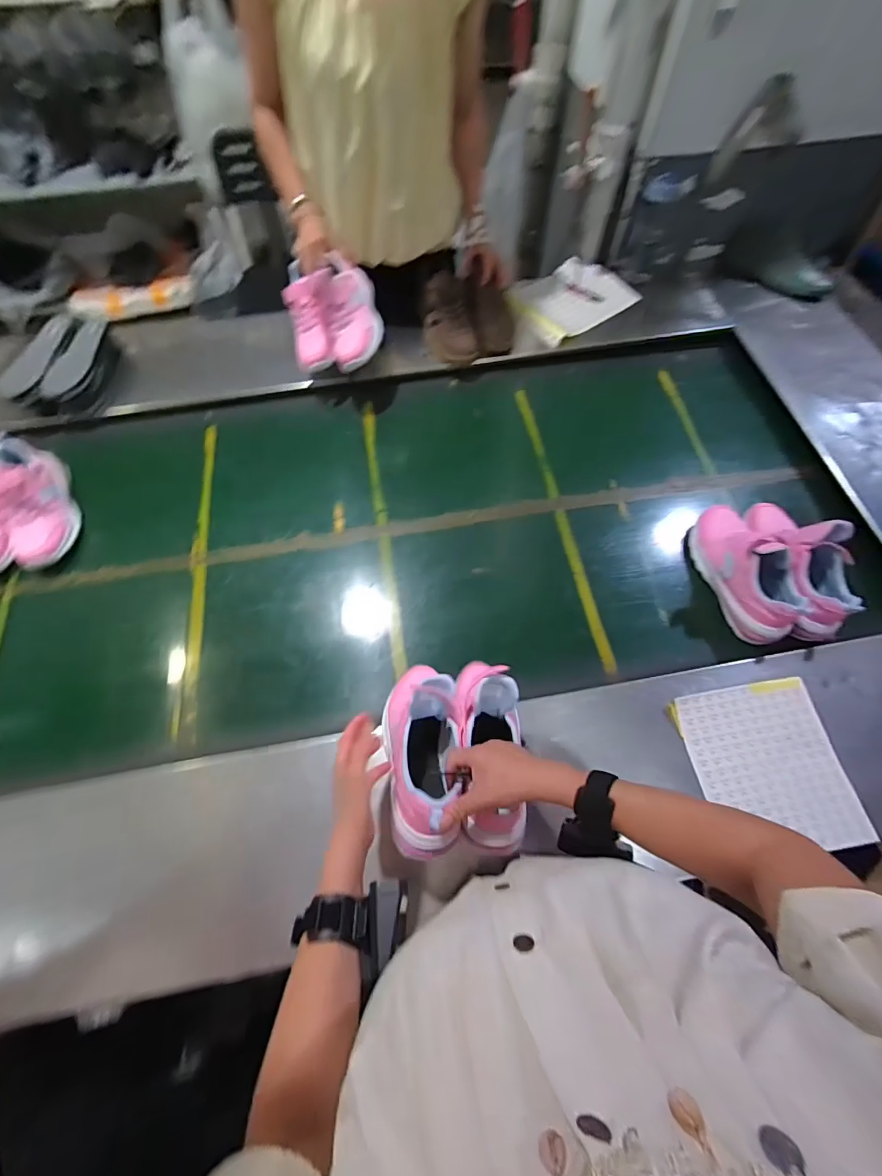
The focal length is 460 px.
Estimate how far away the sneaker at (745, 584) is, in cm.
78.0
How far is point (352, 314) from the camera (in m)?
0.891
